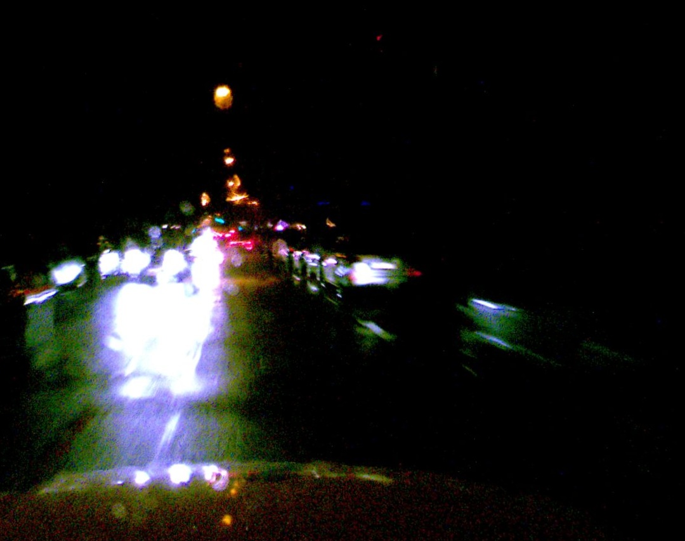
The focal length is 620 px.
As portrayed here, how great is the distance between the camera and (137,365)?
7.01 meters

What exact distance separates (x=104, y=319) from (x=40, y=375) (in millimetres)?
4501

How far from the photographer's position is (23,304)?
19.5ft

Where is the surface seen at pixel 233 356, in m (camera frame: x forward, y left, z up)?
(7.77, 1.45, -1.08)

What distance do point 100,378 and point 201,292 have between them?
10.1m

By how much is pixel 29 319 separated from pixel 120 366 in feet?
4.08

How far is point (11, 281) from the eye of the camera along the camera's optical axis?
5.75 m

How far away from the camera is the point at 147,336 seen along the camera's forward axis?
29.0 ft

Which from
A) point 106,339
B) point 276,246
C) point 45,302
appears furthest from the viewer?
point 276,246

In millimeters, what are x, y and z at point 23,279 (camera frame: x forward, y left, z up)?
(6164, 3459, -114)

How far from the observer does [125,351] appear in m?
7.77

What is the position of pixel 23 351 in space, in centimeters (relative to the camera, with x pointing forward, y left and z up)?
(612, 341, -87)

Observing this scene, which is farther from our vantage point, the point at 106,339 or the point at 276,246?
the point at 276,246

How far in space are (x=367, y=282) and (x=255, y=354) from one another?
6422 mm

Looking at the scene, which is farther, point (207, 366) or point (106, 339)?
point (106, 339)

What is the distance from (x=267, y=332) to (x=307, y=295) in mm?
5851

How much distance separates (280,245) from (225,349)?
864 inches

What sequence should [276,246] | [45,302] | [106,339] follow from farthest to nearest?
1. [276,246]
2. [106,339]
3. [45,302]

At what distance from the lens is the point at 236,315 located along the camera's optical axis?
1138cm

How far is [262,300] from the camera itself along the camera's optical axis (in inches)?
563

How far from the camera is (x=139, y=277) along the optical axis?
2006 cm

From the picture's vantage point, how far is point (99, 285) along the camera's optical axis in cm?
1801
